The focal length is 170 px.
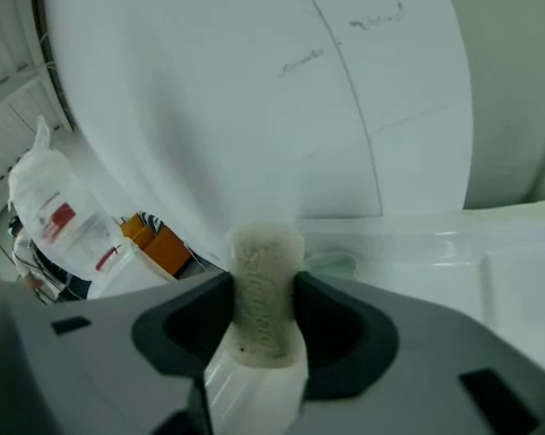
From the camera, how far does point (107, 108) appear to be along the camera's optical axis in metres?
0.407

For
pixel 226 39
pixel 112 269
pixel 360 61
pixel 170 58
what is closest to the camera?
pixel 360 61

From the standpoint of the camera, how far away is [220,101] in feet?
0.598

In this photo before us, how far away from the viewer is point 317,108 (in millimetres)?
138

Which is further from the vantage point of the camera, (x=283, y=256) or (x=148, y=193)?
(x=148, y=193)

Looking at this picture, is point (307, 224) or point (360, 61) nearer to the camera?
point (360, 61)

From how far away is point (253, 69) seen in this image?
0.132 metres

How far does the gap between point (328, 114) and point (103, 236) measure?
29.44 inches

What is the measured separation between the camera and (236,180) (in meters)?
0.308

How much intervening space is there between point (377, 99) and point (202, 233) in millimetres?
854

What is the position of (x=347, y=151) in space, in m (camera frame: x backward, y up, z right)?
(-0.158, 0.065, 0.077)

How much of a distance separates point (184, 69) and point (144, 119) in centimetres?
26.3

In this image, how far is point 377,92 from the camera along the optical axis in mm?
103

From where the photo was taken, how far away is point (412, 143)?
119 mm

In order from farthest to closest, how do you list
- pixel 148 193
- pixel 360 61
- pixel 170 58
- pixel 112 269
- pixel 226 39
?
pixel 148 193
pixel 112 269
pixel 170 58
pixel 226 39
pixel 360 61

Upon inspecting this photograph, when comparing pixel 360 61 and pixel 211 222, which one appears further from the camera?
pixel 211 222

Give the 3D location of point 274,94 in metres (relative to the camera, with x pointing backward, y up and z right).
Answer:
(-0.146, 0.124, 0.004)

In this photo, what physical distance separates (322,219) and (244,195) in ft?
0.518

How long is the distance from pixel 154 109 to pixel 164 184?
1.246 feet

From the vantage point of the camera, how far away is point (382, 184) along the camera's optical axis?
166 mm

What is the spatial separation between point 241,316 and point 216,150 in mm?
251

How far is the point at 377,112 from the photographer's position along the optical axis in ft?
0.379

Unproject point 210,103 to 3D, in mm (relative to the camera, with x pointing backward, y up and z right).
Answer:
(-193, 155, -85)
